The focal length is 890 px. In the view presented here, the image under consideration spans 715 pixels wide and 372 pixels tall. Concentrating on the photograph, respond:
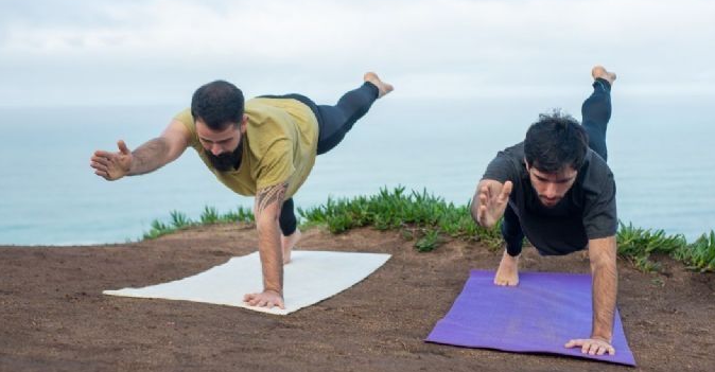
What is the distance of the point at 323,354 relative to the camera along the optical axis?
3344mm

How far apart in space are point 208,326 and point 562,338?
60.6 inches

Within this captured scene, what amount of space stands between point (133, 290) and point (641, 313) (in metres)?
2.69

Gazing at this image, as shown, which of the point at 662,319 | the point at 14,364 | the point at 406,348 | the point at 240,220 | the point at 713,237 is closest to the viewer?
the point at 14,364

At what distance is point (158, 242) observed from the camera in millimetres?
6803

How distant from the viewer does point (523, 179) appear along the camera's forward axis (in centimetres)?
386

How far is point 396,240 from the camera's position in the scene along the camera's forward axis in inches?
254

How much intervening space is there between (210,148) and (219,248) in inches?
98.1

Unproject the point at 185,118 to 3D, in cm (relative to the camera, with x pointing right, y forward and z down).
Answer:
(-82, 425, -32)

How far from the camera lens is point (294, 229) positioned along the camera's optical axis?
5706 millimetres

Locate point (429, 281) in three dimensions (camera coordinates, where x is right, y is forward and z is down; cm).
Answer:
(44, 542, 58)

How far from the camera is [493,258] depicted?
598cm

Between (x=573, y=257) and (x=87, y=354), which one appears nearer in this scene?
(x=87, y=354)

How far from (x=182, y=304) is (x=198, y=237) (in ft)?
9.53

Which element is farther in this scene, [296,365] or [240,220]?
[240,220]

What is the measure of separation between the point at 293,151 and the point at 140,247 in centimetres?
229

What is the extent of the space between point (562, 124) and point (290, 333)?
143 centimetres

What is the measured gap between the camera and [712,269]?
5.54 meters

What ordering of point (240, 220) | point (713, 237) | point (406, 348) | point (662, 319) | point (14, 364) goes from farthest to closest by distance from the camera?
point (240, 220) > point (713, 237) > point (662, 319) > point (406, 348) > point (14, 364)

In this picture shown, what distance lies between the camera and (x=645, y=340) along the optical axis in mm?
4153

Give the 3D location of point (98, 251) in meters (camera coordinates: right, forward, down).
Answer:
(-1.73, 5.97, 0.44)

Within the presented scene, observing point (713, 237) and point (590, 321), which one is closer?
point (590, 321)

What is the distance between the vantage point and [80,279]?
4979 mm
